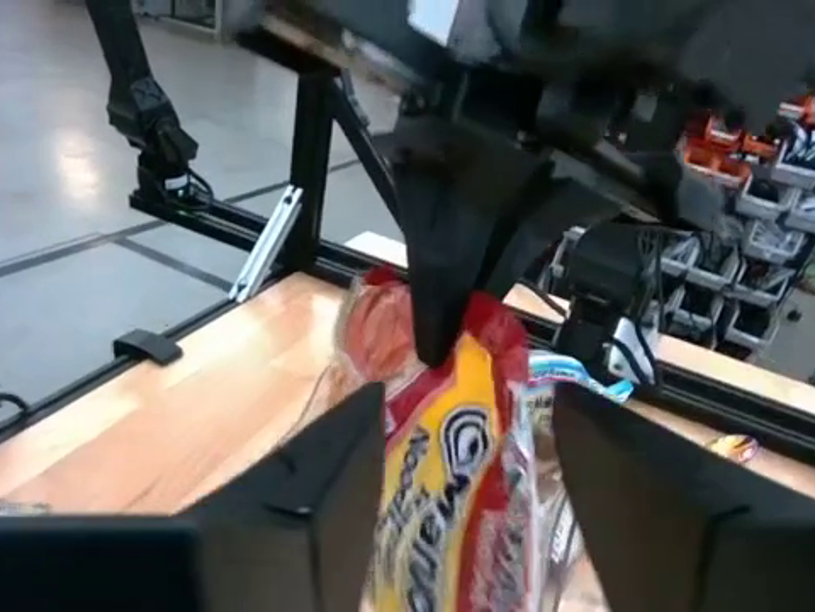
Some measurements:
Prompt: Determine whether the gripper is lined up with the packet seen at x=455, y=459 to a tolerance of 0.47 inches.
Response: no

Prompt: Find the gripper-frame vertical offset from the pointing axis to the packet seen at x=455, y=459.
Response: Move the gripper 26 millimetres down.

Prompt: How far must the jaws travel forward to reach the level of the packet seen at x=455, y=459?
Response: Estimated 18 millimetres.

